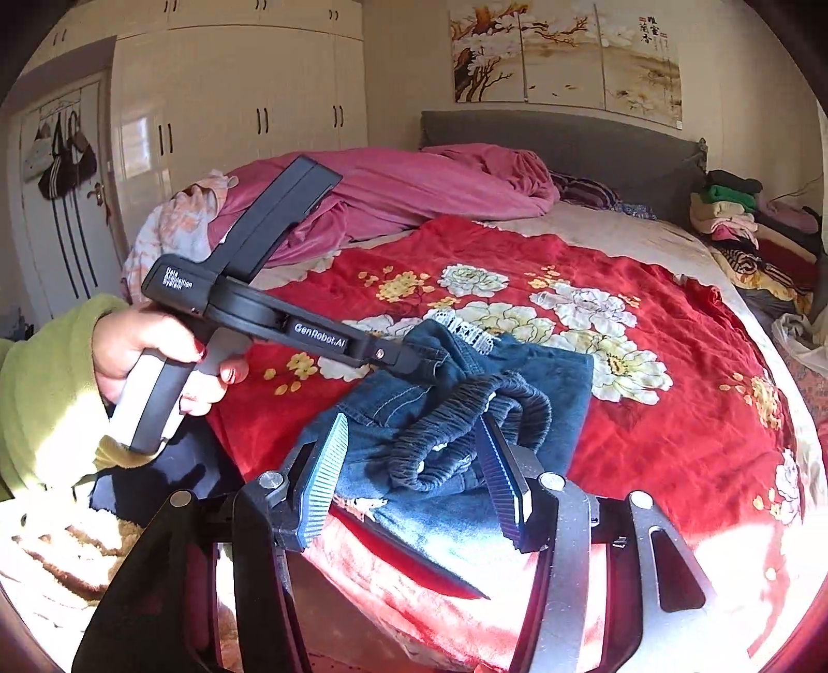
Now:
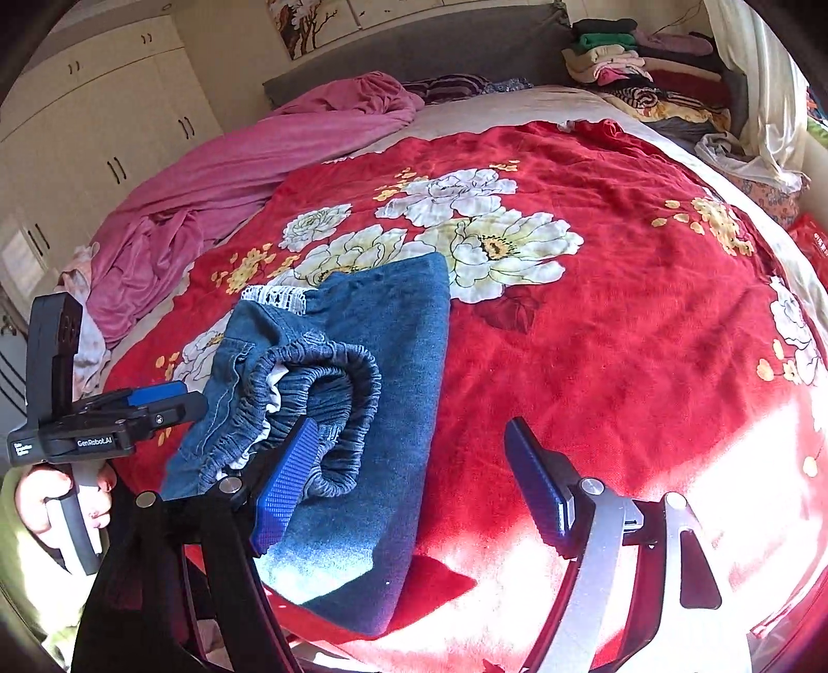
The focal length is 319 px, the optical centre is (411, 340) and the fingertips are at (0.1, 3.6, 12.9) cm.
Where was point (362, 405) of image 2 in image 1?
[532, 436]
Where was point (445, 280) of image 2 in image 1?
[591, 377]
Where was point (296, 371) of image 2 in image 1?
[500, 396]
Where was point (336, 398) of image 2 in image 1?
[508, 426]
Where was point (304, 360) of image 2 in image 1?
[513, 391]
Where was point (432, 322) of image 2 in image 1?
[583, 402]
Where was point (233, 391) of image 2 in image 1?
[428, 389]
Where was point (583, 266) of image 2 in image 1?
[670, 402]
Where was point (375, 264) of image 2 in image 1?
[530, 340]
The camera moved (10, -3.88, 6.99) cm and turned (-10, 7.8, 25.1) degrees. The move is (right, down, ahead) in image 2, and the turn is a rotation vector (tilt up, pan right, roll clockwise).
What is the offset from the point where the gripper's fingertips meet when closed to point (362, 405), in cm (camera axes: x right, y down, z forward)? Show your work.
Match in image 1: (532, 436)
Lens distortion: too large to triangulate
Depth by eye ~ 16.3 cm
Right of the camera = (x - centre x) * depth / focal length = (362 - 411) * 16.3 / 319 = -2.5 cm
Down from the camera = (y - centre y) * depth / focal length = (405 - 340) * 16.3 / 319 = 3.3 cm
From the fingertips = (right, down, depth) - fingertips = (-2.5, 3.3, 16.3) - (0.1, 3.6, 12.9) = (-2.6, -0.3, 3.4) cm
Would the fingertips close on that exact spot? no
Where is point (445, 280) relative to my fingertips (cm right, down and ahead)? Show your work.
Match in image 1: (591, 377)
Lens distortion: too large to triangulate
Depth by eye ~ 21.0 cm
Right of the camera = (x - centre x) * depth / focal length = (445 - 411) * 21.0 / 319 = 2.2 cm
Down from the camera = (y - centre y) * depth / focal length = (280 - 340) * 21.0 / 319 = -3.9 cm
From the fingertips = (right, down, depth) - fingertips = (2.2, -3.9, 21.0) - (0.1, 3.6, 12.9) = (2.1, -7.5, 8.1) cm
Would the fingertips close on that exact spot? no
